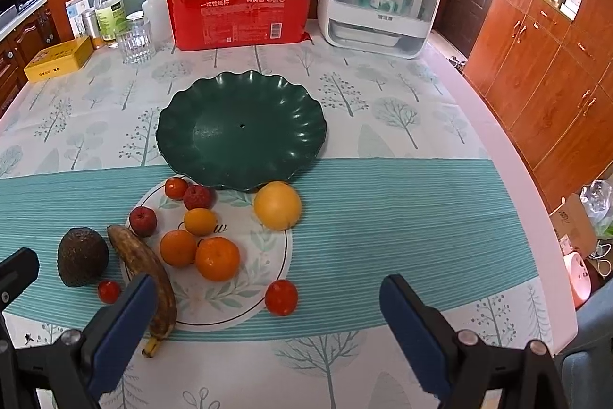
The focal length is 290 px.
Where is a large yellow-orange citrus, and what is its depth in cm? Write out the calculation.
Location: (277, 205)
Opposite edges: (264, 186), (292, 227)
Size in pixels = sqrt((292 - 264)**2 + (227 - 186)**2) = 50 px
Physical size ~ 5.4 cm
Depth = focal length * physical size / size in pixels = 290 * 5.4 / 50 = 31.3 cm
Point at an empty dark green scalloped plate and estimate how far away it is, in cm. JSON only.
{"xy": [242, 130], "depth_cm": 41.2}
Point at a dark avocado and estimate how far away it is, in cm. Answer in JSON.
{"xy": [82, 257], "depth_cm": 25.3}
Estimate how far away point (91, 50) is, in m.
0.57
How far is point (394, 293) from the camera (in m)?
0.10
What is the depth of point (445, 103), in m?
0.49
